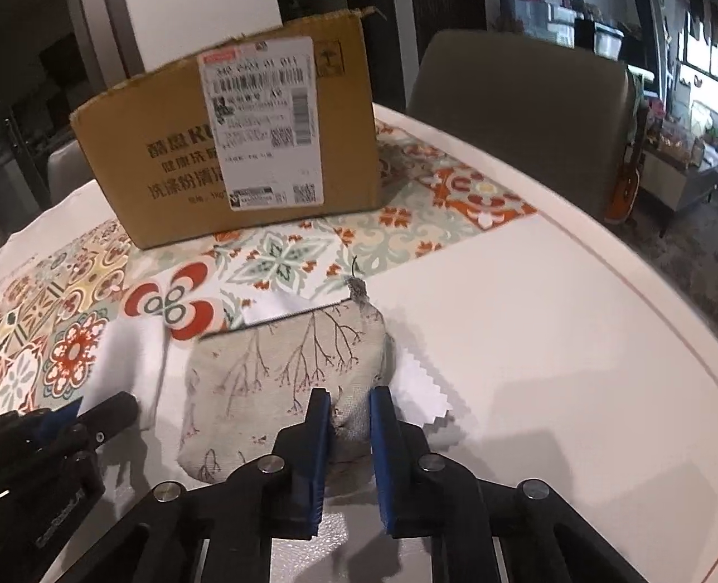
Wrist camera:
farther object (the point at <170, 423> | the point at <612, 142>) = The point at <612, 142>.
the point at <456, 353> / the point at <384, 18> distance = 2886 millimeters.
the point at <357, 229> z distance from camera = 246 millimeters.
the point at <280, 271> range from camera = 224 millimeters.
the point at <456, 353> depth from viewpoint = 164 millimeters.
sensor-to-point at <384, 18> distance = 2058 millimeters.
